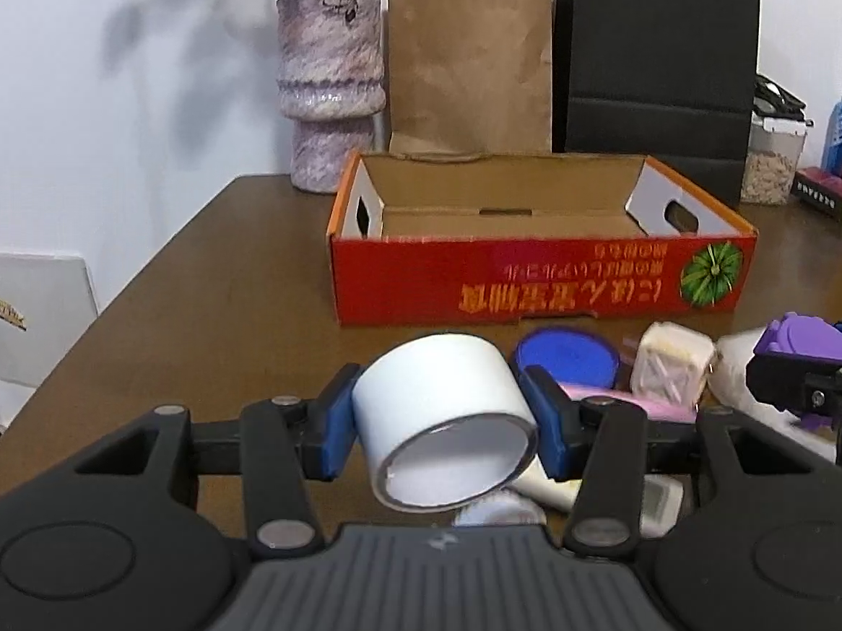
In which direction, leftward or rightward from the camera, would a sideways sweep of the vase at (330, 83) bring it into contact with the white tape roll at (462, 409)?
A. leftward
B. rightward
B. rightward
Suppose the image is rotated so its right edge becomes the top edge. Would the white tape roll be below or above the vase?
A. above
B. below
A. above
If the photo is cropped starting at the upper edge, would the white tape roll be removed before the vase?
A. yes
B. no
B. no
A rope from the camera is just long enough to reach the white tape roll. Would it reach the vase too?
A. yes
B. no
B. no
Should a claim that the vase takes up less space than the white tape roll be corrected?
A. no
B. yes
B. yes
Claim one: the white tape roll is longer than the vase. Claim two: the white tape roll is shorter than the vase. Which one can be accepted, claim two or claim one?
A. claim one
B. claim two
B. claim two
